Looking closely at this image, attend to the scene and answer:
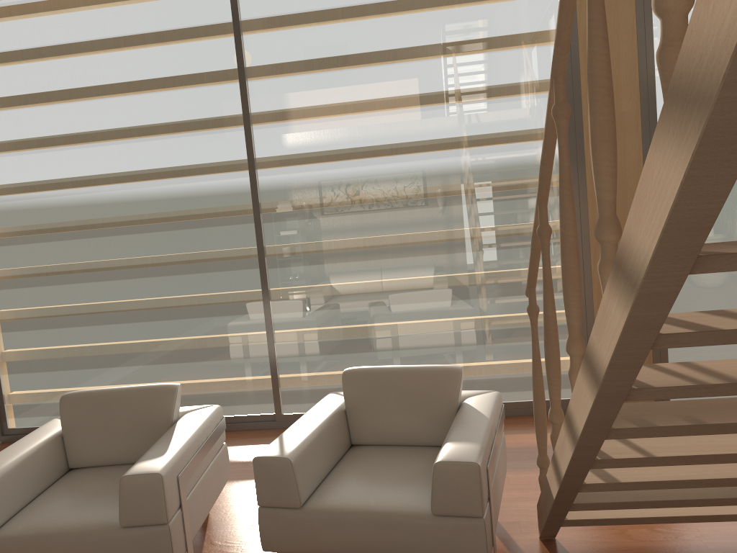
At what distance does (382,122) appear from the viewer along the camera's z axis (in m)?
4.27

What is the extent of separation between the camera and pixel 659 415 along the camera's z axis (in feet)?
5.76

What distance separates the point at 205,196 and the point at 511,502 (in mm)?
2832

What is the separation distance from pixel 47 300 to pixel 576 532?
391cm

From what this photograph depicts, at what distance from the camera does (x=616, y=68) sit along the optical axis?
4.07m

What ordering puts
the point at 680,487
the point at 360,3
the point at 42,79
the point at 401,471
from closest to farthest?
the point at 680,487, the point at 401,471, the point at 360,3, the point at 42,79

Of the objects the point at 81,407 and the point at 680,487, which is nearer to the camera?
the point at 680,487

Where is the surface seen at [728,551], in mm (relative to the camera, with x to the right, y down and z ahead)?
(1436, 1099, 2549)

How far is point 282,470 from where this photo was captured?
7.99 ft

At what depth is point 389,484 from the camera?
2.53m

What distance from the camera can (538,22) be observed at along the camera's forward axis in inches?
161

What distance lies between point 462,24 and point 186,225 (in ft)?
7.59

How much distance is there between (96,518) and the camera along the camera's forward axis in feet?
8.17

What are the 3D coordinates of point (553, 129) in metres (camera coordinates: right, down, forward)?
(0.54, -0.43, 1.86)

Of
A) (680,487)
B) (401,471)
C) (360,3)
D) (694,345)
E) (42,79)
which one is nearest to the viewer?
(694,345)

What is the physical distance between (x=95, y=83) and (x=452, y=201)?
2.63m

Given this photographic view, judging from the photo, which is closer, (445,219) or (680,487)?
(680,487)

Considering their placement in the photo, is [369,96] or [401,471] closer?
[401,471]

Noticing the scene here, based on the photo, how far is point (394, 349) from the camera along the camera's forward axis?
4.43 metres

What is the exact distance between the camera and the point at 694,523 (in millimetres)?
2788

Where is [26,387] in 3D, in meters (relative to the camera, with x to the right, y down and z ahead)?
(-2.57, 0.83, 4.80)

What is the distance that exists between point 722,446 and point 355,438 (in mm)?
1575

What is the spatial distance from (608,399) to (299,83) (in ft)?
11.2
